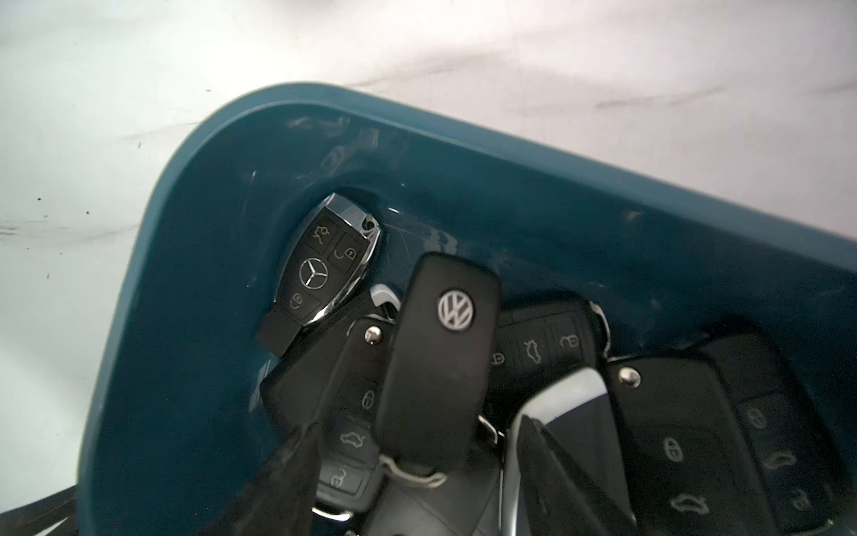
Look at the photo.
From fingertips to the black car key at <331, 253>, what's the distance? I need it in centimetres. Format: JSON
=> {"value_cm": 7.5}
